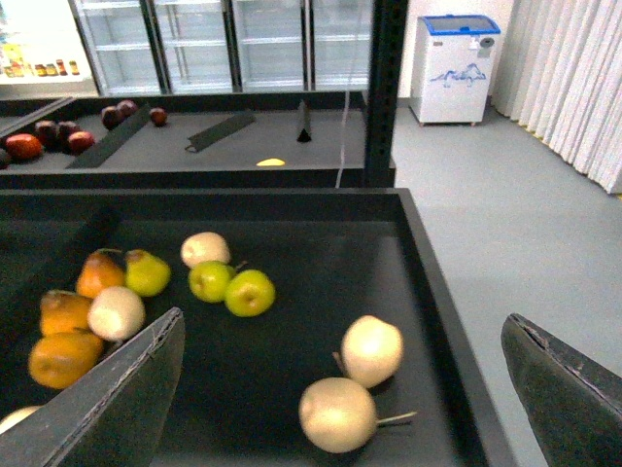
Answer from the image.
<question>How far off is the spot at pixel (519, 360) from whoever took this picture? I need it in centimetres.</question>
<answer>9.2 cm.</answer>
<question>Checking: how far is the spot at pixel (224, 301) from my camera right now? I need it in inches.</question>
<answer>26.2 in.</answer>
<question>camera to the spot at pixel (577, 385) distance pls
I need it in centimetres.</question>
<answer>7.4 cm.</answer>
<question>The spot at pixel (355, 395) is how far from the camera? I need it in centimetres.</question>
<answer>44.0 cm.</answer>
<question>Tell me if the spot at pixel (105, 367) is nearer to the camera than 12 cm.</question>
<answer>Yes.</answer>
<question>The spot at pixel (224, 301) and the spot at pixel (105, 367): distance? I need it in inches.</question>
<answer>23.8 in.</answer>
